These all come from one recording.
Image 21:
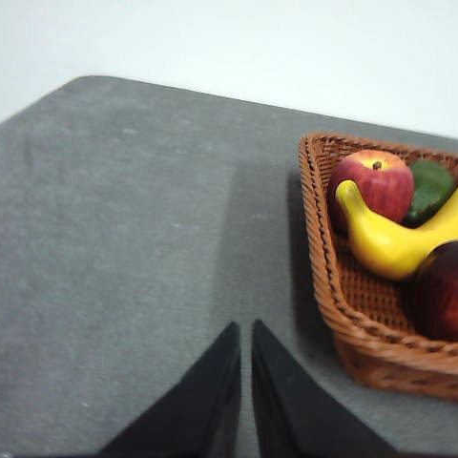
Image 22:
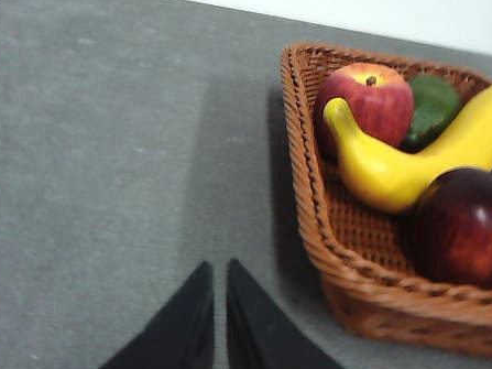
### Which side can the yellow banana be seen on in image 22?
right

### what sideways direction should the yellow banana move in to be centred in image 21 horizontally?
left

